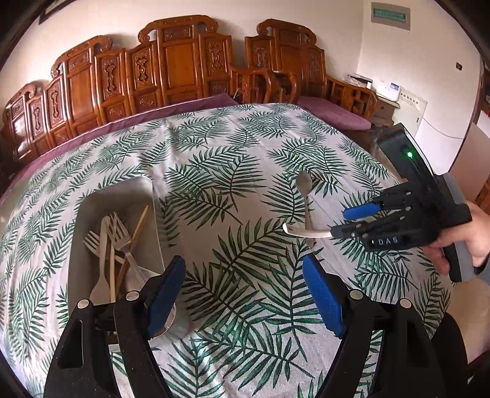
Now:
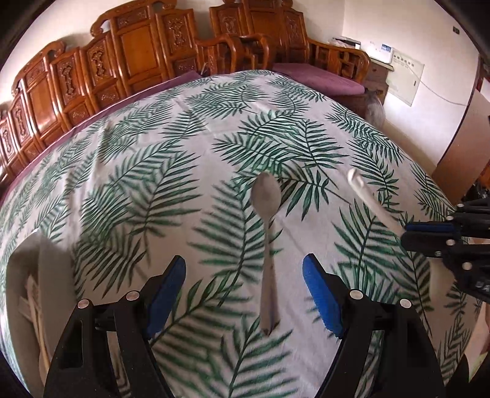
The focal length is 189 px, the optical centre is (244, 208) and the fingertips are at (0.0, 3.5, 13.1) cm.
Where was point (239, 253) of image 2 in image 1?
[291, 208]
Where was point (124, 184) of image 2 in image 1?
[206, 166]
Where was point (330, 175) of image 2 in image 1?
[338, 179]
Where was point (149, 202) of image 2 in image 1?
[230, 179]
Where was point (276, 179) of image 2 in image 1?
[308, 177]
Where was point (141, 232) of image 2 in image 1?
[228, 194]
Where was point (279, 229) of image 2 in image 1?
[311, 200]
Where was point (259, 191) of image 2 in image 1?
[300, 180]
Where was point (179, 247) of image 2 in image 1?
[256, 203]
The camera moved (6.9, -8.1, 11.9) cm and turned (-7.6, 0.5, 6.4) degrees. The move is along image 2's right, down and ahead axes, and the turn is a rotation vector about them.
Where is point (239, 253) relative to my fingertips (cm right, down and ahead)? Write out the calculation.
In image 1: (291, 208)
Lens distortion: small
With the camera's turn undone = (291, 208) rotated by (7.6, -0.5, -6.4) degrees = (288, 178)
Parallax in y = 178 - 253 = -75 px
Pixels from centre = 178 - 208 = -30 px
Depth = (focal length * move down - pixels from centre * move ahead) / parallax = (189 * (-8.1) - (-30) * 11.9) / (-75) = (-1530.9 - (-357)) / (-75) = -1173.9 / (-75) = 15.7 cm
Right of the camera = (x - centre x) * depth / focal length = (239 - 244) * 15.7 / 189 = -0.4 cm
Down from the camera = (y - centre y) * depth / focal length = (253 - 208) * 15.7 / 189 = 3.7 cm
From the fingertips = (right, down, depth) - fingertips = (-0.4, 3.7, 15.7) - (0.0, 3.5, 13.1) = (-0.4, 0.2, 2.6) cm
Between the fingers? no
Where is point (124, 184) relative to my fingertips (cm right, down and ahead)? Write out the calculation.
In image 1: (206, 166)
Lens distortion: too large to triangulate
Depth ~ 20.3 cm
Right of the camera ~ -15.3 cm
Down from the camera ~ -3.1 cm
From the fingertips = (right, down, depth) - fingertips = (-15.3, -3.1, 20.3) - (0.0, 3.5, 13.1) = (-15.3, -6.6, 7.2) cm
Between the fingers? no
